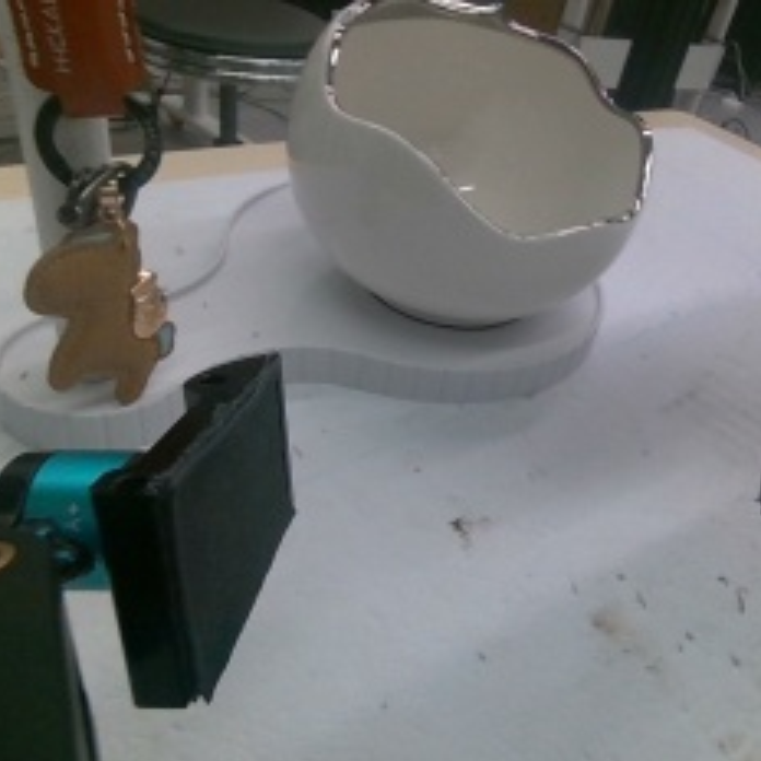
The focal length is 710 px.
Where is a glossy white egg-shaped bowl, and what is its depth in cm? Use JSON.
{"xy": [467, 155], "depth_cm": 31.9}
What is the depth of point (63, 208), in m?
0.175
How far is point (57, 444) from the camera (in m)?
0.210
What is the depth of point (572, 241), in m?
0.239
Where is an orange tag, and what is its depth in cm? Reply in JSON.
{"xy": [77, 34], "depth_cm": 15.5}
